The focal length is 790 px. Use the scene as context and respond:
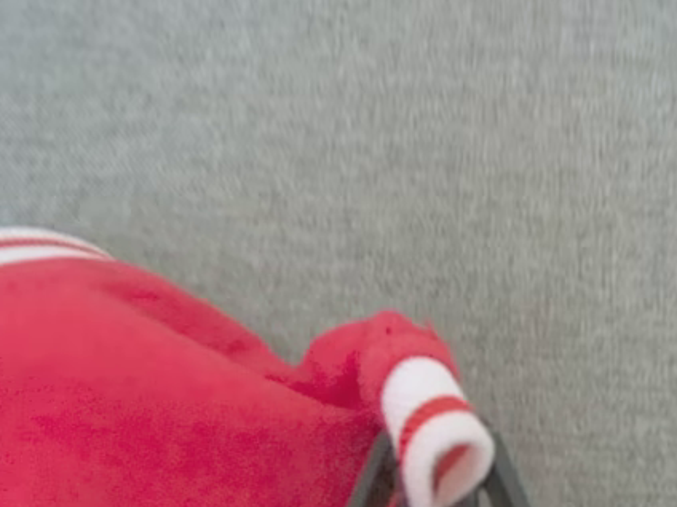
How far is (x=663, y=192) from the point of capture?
0.148 meters

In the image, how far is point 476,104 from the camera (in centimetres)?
16.2

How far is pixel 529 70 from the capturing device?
165 mm

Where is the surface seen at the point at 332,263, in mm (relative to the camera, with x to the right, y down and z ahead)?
(-1, 2, 149)

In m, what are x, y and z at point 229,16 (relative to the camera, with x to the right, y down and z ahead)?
(-0.022, -0.048, 0.180)

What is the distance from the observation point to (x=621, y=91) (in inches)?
6.29

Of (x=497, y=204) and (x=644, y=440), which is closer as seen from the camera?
(x=644, y=440)

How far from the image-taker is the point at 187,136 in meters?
0.167

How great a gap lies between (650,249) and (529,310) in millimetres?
26

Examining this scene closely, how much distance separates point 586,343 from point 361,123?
0.206ft

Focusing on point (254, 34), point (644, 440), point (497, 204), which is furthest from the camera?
point (254, 34)

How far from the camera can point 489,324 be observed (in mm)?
139

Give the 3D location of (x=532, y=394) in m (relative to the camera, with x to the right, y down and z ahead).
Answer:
(0.034, 0.024, 0.132)

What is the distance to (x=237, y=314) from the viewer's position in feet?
0.482

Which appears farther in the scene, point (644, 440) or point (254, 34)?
point (254, 34)

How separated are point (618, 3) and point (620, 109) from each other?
0.027 meters

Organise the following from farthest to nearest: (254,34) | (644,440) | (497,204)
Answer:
(254,34), (497,204), (644,440)

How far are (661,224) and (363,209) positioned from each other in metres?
0.057

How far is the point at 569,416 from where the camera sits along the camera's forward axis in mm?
130

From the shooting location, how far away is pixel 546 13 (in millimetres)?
171

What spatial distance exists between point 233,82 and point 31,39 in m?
0.045

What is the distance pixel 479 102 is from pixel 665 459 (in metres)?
0.080
